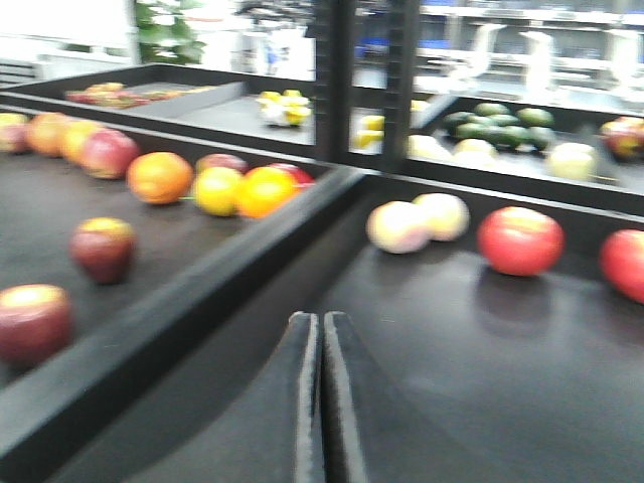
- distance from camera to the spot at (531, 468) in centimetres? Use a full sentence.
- The camera's distance to the spot at (531, 468) comes out to 41.4 centimetres.
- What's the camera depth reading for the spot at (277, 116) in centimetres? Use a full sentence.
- The spot at (277, 116) appears at a camera distance of 142.0 centimetres.
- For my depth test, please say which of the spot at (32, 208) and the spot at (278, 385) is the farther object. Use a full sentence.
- Between the spot at (32, 208) and the spot at (278, 385), the more distant from the lens is the spot at (32, 208).
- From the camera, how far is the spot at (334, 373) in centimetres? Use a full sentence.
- Seen from the camera, the spot at (334, 373) lies at a depth of 9.1 centimetres.
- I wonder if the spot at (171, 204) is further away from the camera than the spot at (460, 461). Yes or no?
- Yes
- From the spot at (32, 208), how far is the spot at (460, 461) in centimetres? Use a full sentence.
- The direct distance between the spot at (32, 208) and the spot at (460, 461) works out to 93.8 centimetres.
